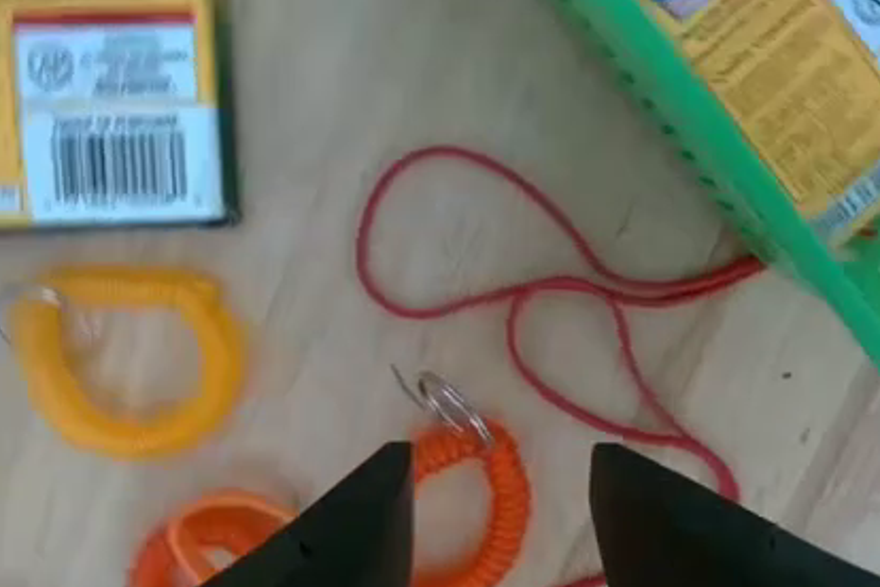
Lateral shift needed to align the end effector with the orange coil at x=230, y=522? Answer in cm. 6.4 left
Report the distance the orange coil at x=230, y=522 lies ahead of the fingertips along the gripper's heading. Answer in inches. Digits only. 2.0
